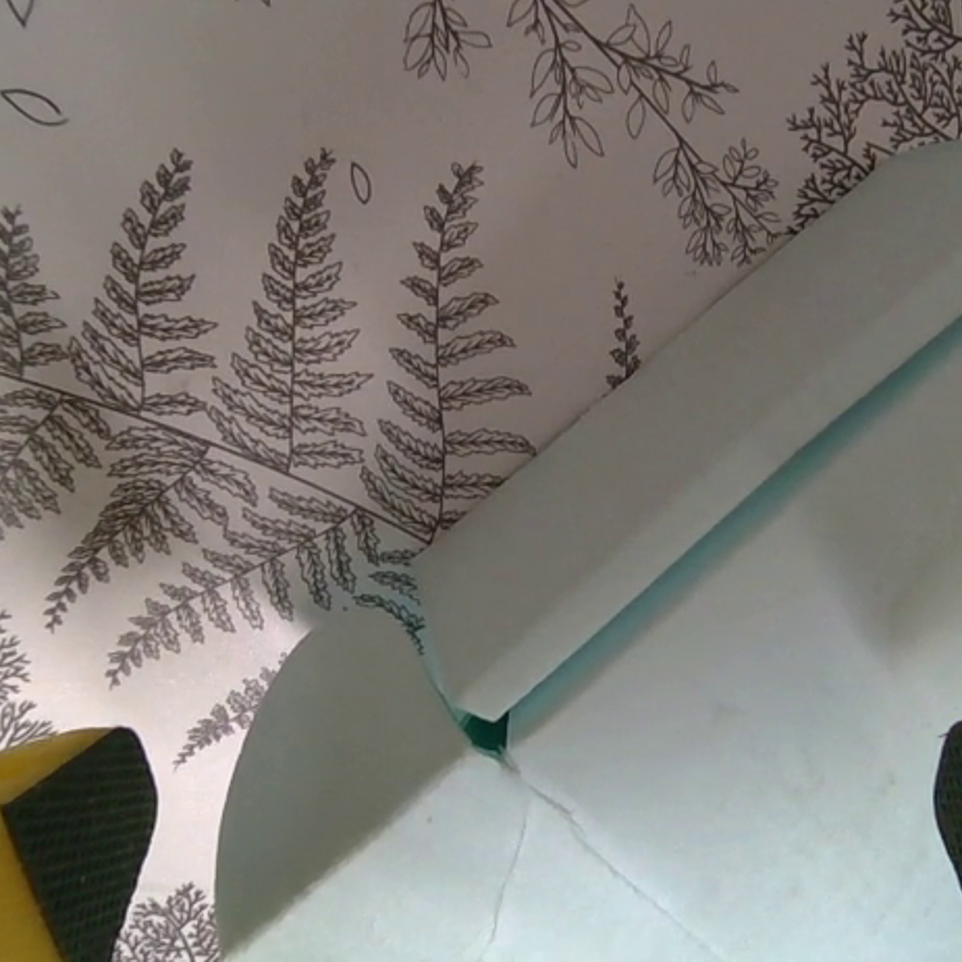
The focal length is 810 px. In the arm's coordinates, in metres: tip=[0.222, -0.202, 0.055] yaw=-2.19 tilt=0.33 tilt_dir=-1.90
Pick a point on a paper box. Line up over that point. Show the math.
Paper box: pixel (850, 589)
Spot straight below the gripper: (540, 760)
Error right in the picture ≈ 0.042 m
Error up in the picture ≈ 0.014 m
Picture right, in the arm's axes = (cos(yaw), sin(yaw)) = (cos(-2.19), sin(-2.19)) = (-0.580, -0.814)
Picture up, in the arm's axes = (-sin(yaw), cos(yaw)) = (0.814, -0.580)
Move = error right × picture right + error up × picture up = 0.042 × (-0.580, -0.814) + 0.014 × (0.814, -0.580) = (-0.013, -0.042) m
Goal = tip + move = (0.222, -0.202) + (-0.013, -0.042) = (0.209, -0.244) m
Distance to move = √((-0.013)² + (-0.042)²) = 0.044 m
Lined up before moving (within 0.02 m)? 0.044 ≥ 0.02, so no
